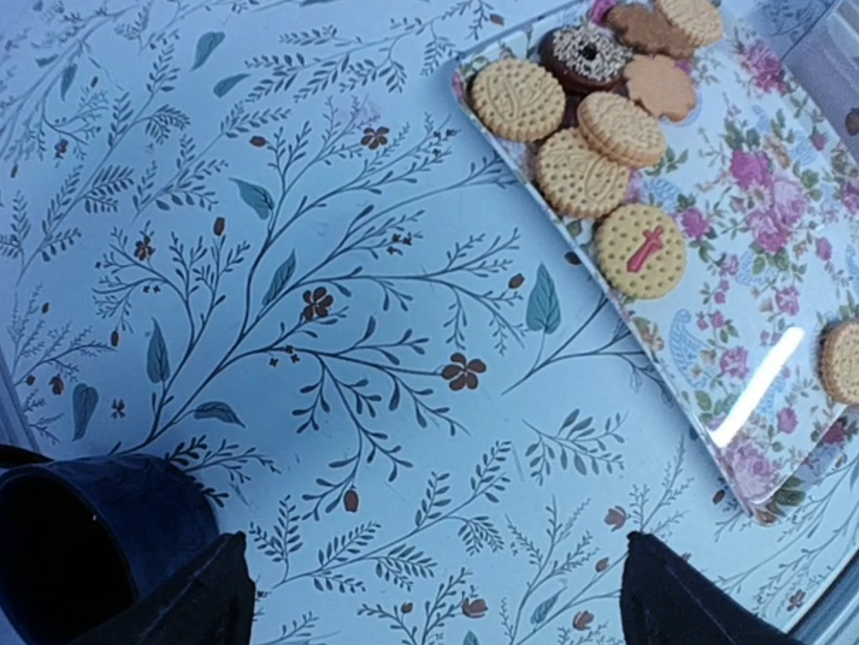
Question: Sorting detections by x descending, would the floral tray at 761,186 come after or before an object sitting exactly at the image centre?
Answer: Before

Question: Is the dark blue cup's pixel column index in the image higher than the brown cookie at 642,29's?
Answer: No

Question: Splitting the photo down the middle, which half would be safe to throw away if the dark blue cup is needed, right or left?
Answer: Right

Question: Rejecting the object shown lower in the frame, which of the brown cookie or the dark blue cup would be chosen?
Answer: The brown cookie

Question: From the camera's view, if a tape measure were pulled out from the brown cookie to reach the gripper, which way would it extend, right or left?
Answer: Left

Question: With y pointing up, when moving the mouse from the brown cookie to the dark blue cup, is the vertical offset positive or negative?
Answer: Negative

